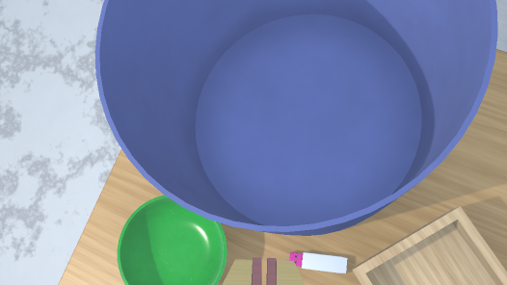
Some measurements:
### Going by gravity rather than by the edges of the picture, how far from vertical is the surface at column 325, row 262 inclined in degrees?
Roughly 90°

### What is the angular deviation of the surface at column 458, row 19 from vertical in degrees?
Roughly 1°

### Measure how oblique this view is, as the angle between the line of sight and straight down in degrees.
Roughly 17°

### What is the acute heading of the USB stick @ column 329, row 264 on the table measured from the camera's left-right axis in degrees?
Roughly 7°

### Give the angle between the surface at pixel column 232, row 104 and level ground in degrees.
Roughly 0°

